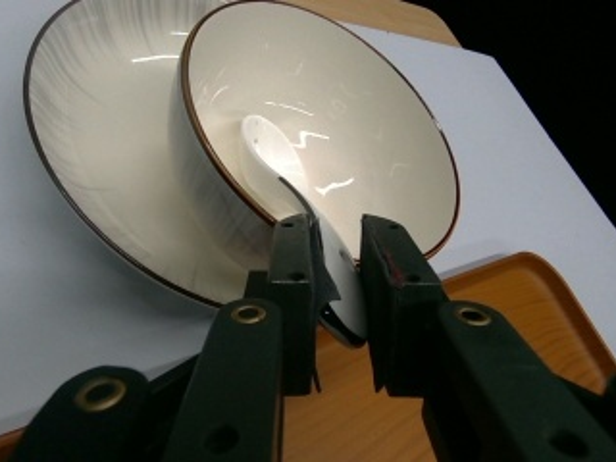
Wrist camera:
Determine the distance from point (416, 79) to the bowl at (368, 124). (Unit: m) approx. 0.208 m
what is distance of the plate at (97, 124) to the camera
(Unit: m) approx. 0.169 m
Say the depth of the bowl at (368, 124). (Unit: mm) approx. 192 mm
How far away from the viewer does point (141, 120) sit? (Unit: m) approx. 0.185 m
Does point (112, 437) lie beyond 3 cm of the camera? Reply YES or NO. YES
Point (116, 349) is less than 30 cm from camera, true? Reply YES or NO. YES
